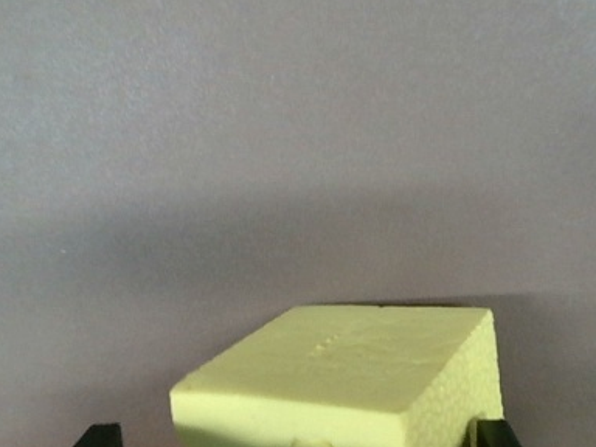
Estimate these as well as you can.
ok so the spot at pixel (24, 101) and the yellow block seen at (346, 433), which one is further away from the camera in this shot
Answer in JSON.

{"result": "spot at pixel (24, 101)"}

ok so the spot at pixel (269, 115) and the spot at pixel (146, 393), which one is further away from the camera in this shot
Answer in JSON.

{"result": "spot at pixel (146, 393)"}

ok so the spot at pixel (135, 402) and the spot at pixel (297, 211), which one is further away from the camera in this shot
Answer in JSON.

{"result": "spot at pixel (135, 402)"}

